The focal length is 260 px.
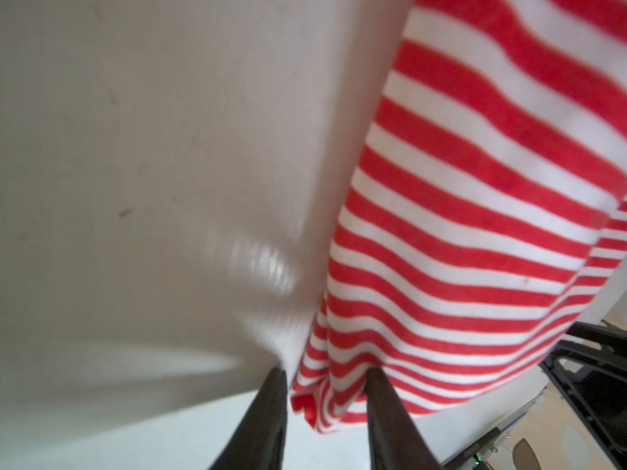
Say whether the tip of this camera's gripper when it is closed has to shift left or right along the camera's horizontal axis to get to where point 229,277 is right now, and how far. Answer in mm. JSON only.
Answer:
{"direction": "left", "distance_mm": 27}

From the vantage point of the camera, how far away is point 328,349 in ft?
0.291

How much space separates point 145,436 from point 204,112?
0.096 metres

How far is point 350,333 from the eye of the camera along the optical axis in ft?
0.269

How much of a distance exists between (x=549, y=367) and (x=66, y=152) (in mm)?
289

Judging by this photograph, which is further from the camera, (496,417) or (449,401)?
(496,417)

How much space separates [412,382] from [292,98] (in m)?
0.091

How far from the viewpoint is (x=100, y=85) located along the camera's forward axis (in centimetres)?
4.4

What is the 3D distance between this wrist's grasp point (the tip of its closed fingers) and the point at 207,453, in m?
0.057

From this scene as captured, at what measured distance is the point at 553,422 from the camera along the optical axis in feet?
1.770

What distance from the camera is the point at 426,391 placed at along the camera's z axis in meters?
0.093

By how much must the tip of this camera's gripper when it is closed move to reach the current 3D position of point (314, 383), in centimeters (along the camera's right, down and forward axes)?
(-0.4, 0.3, 0.8)

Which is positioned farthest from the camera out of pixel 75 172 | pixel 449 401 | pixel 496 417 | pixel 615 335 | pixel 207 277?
pixel 496 417

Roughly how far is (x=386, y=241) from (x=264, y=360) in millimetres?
61

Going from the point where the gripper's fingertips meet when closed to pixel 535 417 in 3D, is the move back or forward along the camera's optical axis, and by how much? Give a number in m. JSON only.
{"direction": "forward", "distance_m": 0.474}

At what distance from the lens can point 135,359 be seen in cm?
7.3

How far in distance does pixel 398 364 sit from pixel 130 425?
0.085 meters

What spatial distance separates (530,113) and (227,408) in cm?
12.2

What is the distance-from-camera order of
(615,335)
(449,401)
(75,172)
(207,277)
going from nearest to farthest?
(75,172) < (207,277) < (449,401) < (615,335)

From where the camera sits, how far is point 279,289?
0.272ft

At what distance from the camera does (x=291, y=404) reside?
0.348ft

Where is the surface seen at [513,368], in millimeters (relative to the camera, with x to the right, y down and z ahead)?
(89, 55, 112)

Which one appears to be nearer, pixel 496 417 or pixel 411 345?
pixel 411 345

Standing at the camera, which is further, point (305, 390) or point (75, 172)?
point (305, 390)

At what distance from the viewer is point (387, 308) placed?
0.078m

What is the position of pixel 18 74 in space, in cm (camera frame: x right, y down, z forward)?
(-4.3, -2.2, 4.1)

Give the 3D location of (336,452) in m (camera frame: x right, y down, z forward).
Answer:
(0.015, 0.125, 0.161)
